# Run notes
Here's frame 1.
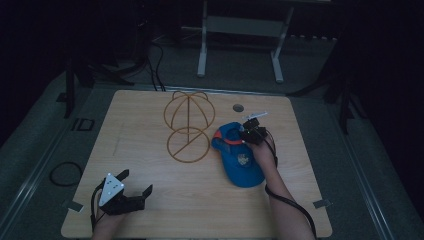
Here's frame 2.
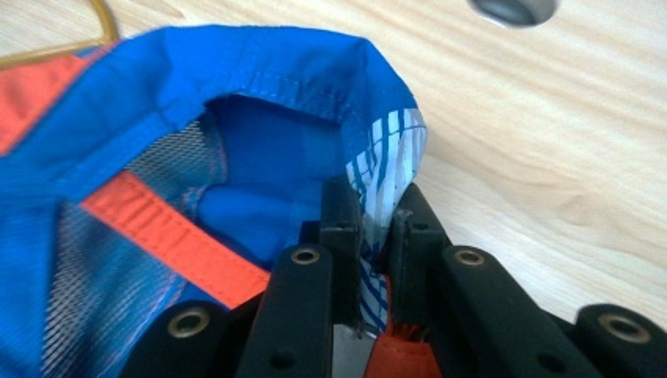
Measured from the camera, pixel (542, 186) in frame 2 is 143 mm away.
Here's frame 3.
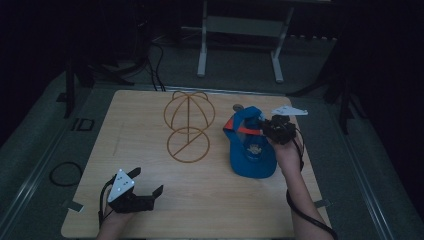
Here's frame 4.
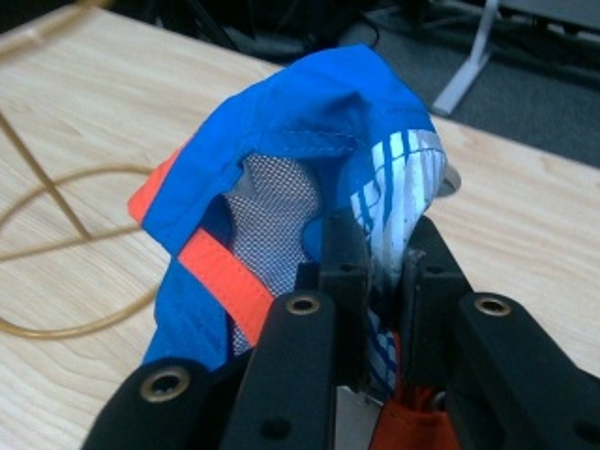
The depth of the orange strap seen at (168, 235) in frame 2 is 91 mm.
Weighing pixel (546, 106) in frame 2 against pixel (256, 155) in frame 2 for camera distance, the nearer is pixel (256, 155) in frame 2.
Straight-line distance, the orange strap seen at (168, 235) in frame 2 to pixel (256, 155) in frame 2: 40 mm.
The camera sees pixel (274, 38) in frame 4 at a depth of 1583 mm.
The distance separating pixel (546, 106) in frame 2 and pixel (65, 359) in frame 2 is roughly 201 mm.
